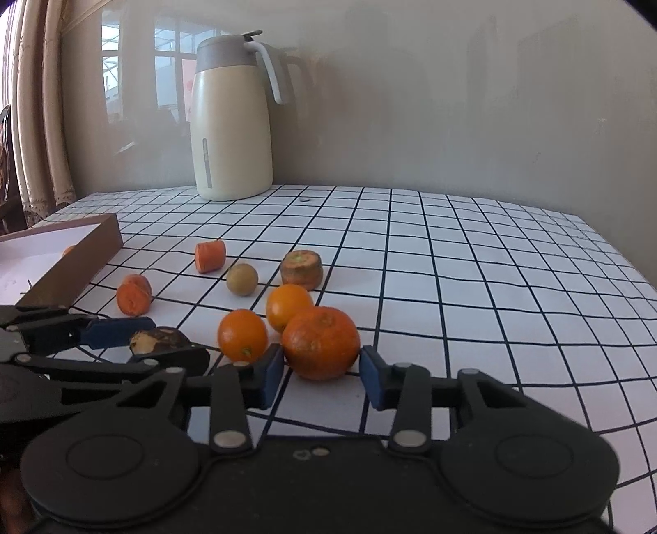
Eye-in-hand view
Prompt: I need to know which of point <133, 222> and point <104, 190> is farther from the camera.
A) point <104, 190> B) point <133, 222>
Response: A)

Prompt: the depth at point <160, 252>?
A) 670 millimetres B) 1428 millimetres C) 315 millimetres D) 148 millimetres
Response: C)

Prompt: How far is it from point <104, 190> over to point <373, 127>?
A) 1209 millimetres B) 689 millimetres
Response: B)

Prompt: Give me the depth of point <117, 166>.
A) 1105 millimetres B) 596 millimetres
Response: B)

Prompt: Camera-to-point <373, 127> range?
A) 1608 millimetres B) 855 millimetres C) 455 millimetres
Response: C)

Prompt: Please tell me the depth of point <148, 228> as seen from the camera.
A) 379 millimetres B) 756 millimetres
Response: A)

